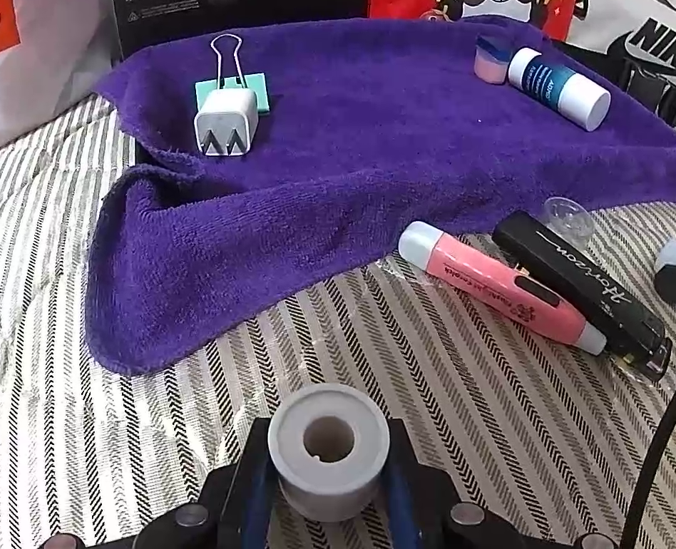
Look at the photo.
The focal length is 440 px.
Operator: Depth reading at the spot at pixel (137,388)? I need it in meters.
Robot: 0.130 metres.
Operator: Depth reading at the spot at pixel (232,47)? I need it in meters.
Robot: 0.267 metres.
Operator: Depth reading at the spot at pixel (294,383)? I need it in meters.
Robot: 0.136 metres.
